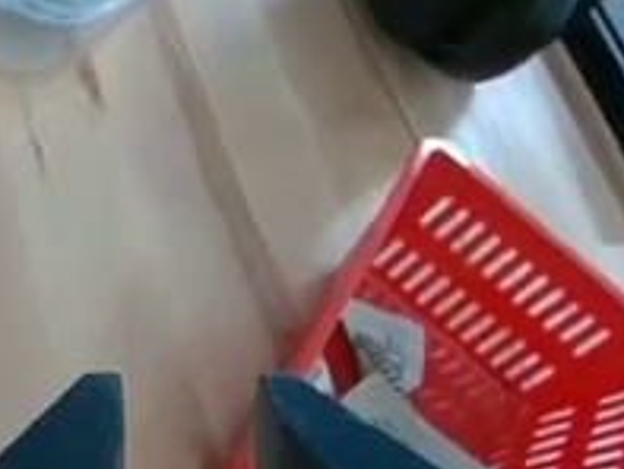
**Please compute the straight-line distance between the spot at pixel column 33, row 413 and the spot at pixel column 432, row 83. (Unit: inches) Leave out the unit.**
10.0

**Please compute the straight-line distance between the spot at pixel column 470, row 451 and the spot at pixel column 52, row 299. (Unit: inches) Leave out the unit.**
6.1

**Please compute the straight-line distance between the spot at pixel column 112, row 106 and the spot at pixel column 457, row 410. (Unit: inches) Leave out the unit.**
6.4

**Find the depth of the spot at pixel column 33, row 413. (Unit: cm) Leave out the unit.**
28.6

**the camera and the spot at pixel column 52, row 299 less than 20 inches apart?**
Yes

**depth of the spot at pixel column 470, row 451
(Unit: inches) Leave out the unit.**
14.5

